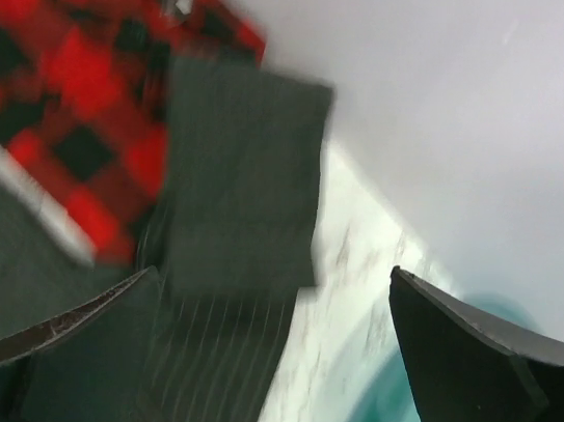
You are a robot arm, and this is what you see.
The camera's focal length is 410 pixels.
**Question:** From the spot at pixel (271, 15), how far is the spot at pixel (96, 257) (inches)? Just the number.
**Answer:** 10.1

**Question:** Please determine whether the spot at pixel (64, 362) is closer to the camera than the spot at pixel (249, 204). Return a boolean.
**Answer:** true

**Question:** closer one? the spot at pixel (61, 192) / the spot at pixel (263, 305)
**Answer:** spot at pixel (61, 192)

